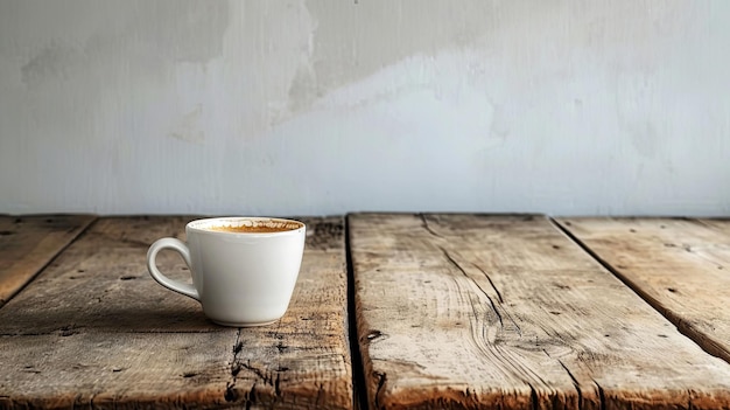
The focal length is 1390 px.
> Guess how far the cup base near (244, 324) is from the lens. In mm, please. No need to be exact. Digits only.
963
> What distance separates the cup handle near (165, 278) from the camera? In mm, please. No need to be exact. Digits only.
978
> Give the depth of the white ceramic cup near (237, 266) relative to the camera. In mm, please. No need to be exact. Digits only.
940
> From the viewpoint of this shot, is the cup rim near (218, 220) under 430 millimetres away?
No
